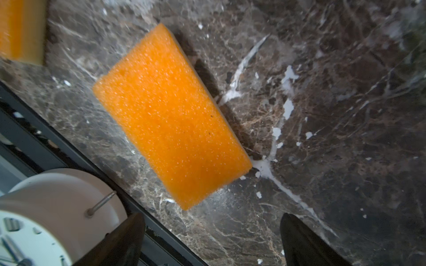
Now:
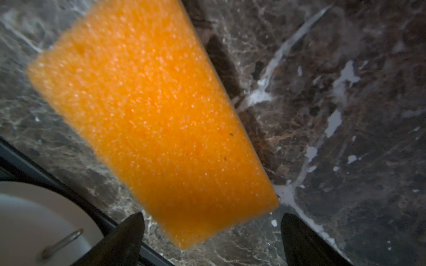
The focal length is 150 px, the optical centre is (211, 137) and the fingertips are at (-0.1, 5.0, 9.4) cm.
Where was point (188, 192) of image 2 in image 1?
[186, 160]
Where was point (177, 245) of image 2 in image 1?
[181, 207]
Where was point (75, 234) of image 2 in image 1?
[110, 194]
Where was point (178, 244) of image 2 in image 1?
[182, 205]
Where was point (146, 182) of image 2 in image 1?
[158, 154]
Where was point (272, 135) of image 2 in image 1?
[245, 121]
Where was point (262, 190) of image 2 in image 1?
[237, 155]
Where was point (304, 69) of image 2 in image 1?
[259, 73]
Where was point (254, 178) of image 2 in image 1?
[230, 146]
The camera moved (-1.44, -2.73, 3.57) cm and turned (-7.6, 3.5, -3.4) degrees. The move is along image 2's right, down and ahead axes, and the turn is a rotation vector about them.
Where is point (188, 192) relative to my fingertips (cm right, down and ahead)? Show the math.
Match in image 1: (186, 160)
Lens distortion: small
With the camera's turn undone = (186, 160) rotated by (7.6, -3.5, 3.4) degrees = (176, 138)
Disparity in y = 138 - 192 = -54 px
Pixels from centre = 138 - 137 = 1 px
Depth = (focal length * move down - pixels from centre * move ahead) / disparity = (150 * (-2.73) - 1 * 3.57) / (-54) = (-409.5 - 3.57) / (-54) = -413.07 / (-54) = 7.6 cm
Right of the camera ≈ -1.2 cm
Down from the camera ≈ 2.6 cm
Offset = (right, down, depth) - fingertips = (-1.2, 2.6, 7.6) - (-0.1, 5.0, 9.4) = (-1.1, -2.4, -1.8) cm
Between the fingers? no
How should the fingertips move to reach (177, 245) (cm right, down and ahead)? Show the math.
Match in image 1: (181, 207)
Lens distortion: small
With the camera's turn undone = (181, 207) rotated by (7.6, -3.5, 3.4) degrees = (170, 183)
Disparity in y = 183 - 245 = -62 px
Pixels from centre = 183 - 137 = 46 px
Depth = (focal length * move down - pixels from centre * move ahead) / disparity = (150 * (-2.73) - 46 * 3.57) / (-62) = (-409.5 - 164.22) / (-62) = -573.72 / (-62) = 9.3 cm
Right of the camera ≈ -2.1 cm
Down from the camera ≈ 6.3 cm
Offset = (right, down, depth) - fingertips = (-2.1, 6.3, 9.3) - (-0.1, 5.0, 9.4) = (-2.0, 1.3, -0.1) cm
Between the fingers? maybe
